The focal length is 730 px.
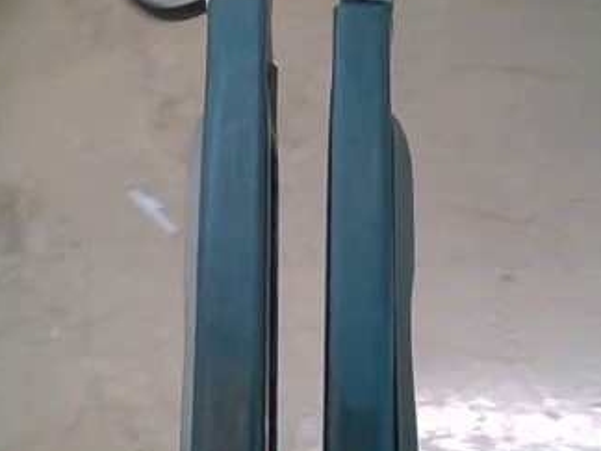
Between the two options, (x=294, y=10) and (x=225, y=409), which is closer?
(x=225, y=409)

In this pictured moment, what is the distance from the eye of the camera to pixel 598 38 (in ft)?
0.672

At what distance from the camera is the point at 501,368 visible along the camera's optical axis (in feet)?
0.771

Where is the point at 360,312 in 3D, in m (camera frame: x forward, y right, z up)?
(0.078, 0.006, -0.009)

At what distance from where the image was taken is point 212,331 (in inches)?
3.03

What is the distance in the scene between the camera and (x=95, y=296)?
1.181 ft

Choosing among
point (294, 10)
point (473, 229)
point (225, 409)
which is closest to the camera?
point (225, 409)

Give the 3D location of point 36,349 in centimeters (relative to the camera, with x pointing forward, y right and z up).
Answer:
(40.1, -14.8, -7.0)

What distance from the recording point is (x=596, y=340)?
8.48 inches

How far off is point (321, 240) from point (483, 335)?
0.069 meters

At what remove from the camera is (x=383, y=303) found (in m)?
0.079

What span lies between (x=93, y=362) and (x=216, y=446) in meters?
0.315

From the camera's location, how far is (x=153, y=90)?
314 millimetres

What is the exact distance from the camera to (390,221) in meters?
0.081

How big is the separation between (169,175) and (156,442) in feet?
0.433

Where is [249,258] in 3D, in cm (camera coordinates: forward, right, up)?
(7.9, -0.6, -0.4)

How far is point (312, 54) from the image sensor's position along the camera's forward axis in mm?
263

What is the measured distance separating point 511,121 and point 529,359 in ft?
0.243

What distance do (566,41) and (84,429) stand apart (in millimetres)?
306

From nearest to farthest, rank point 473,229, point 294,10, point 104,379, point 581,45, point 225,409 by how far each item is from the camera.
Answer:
point 225,409, point 581,45, point 473,229, point 294,10, point 104,379

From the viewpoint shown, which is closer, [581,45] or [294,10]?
[581,45]

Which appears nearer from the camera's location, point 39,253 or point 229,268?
point 229,268
